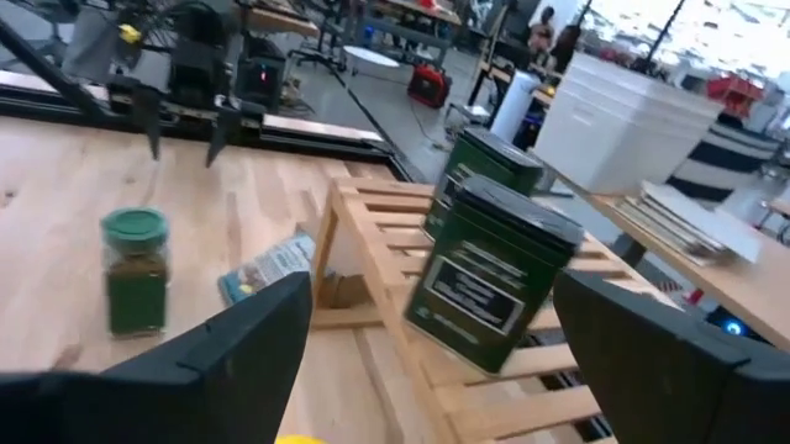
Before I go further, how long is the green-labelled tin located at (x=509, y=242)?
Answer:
Approx. 87 millimeters
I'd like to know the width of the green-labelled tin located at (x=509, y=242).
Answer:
Approx. 58 millimeters
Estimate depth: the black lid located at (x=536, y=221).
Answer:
Approx. 178 millimeters
